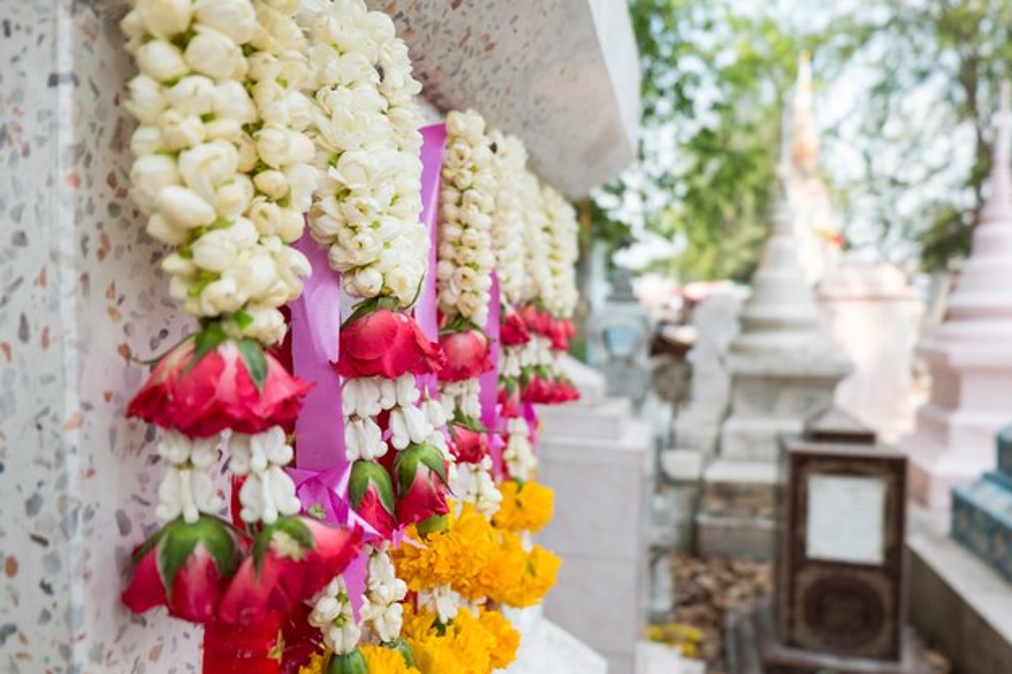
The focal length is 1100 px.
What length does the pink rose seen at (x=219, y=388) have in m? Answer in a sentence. The real-world length of the pink rose seen at (x=219, y=388) comes to approximately 0.060 m.
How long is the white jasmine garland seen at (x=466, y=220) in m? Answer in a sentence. Judging from the image, the white jasmine garland seen at (x=466, y=220) is about 0.111 m long.
